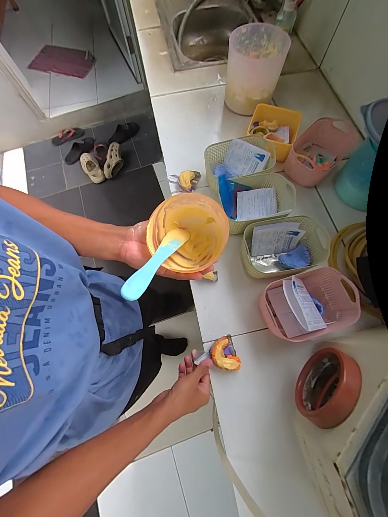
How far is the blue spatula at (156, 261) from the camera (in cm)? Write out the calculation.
Endpoints: (182, 230), (124, 299)
Real size ≈ 13.0 cm
Size in pixels = √((182 − 124)² + (299 − 230)²) = 90 px
Focal length ≈ 210 px
Depth = focal length × real size / size in pixels = 210 × 13.0 / 90 = 30.3 cm
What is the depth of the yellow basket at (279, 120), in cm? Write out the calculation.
Endpoints: (296, 110), (276, 162)
Real size ≈ 16.0 cm
Size in pixels = √((296 − 276)² + (162 − 110)²) = 56 px
Depth = focal length × real size / size in pixels = 210 × 16.0 / 56 = 60.0 cm
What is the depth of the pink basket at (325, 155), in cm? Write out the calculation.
Endpoints: (288, 178), (349, 121)
Real size ≈ 23.0 cm
Size in pixels = √((349 − 288)² + (178 − 121)²) = 83 px
Depth = focal length × real size / size in pixels = 210 × 23.0 / 83 = 58.2 cm
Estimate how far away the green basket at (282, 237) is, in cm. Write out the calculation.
Endpoints: (241, 252), (330, 240)
Real size ≈ 20.8 cm
Size in pixels = √((330 − 241)² + (252 − 240)²) = 90 px
Depth = focal length × real size / size in pixels = 210 × 20.8 / 90 = 48.5 cm
